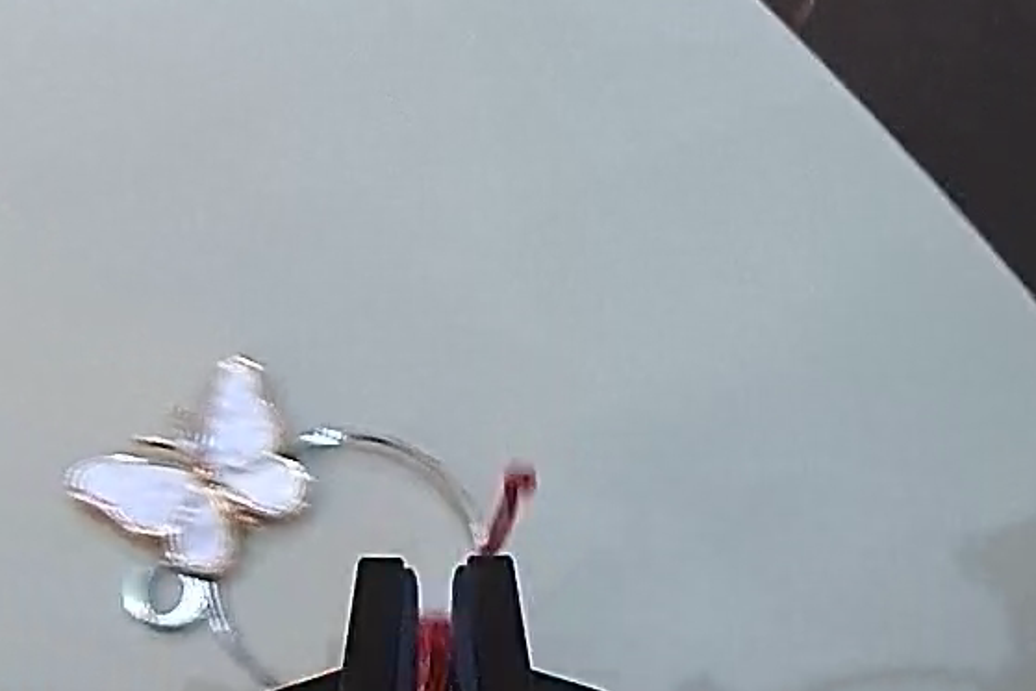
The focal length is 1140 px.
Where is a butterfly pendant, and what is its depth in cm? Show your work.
Location: (193, 508)
Edge pixels: (130, 535), (282, 426)
Size in the image = sqrt((282 - 130)**2 + (535 - 426)**2) = 187 px
Physical size ~ 3.4 cm
Distance from the camera = focal length * physical size / size in the image = 1140 * 3.4 / 187 = 20.7 cm
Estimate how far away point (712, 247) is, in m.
0.243
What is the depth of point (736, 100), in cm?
26.6
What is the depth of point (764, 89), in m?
0.269
